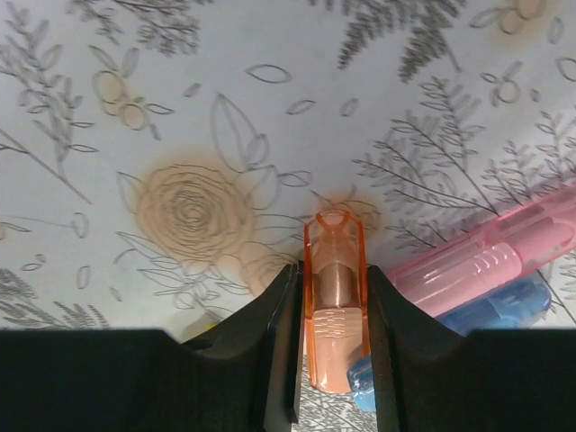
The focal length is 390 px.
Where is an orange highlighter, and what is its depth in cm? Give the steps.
Pixel: (335, 247)
Opposite edges: (331, 210), (339, 392)
Size in pixels = √((339 - 331)² + (392 - 210)²) = 182 px
Physical size ≈ 6.7 cm
Distance = focal length × physical size / size in pixels = 390 × 6.7 / 182 = 14.4 cm
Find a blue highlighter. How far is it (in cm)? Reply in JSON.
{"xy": [515, 305], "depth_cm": 14.5}
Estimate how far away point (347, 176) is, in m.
0.13
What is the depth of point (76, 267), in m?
0.15
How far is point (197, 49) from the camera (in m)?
0.11
